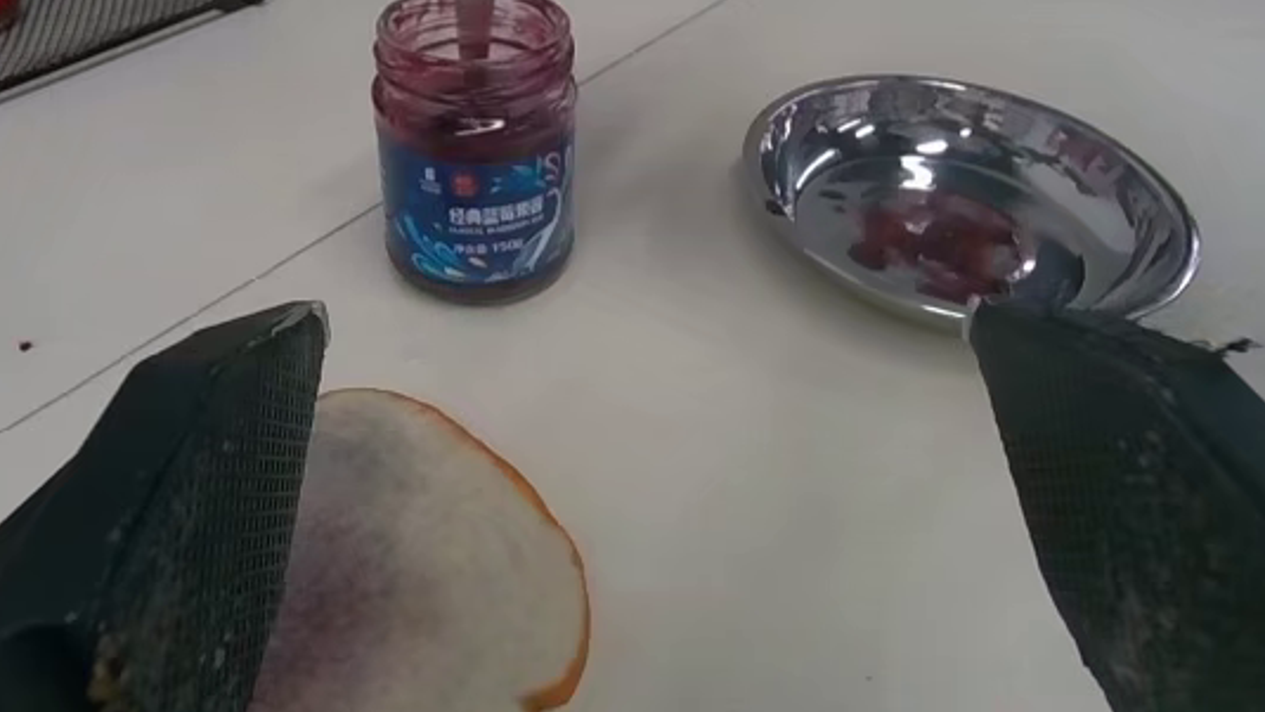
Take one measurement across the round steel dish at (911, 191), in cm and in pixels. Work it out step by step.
True size ≈ 13.6 cm
Opposite edges: (745, 140), (1190, 277)
Size in pixels = sqrt((1190 - 745)^2 + (277 - 140)^2) = 466 px
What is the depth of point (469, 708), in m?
0.17
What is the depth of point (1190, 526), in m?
0.07
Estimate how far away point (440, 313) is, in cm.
27.4
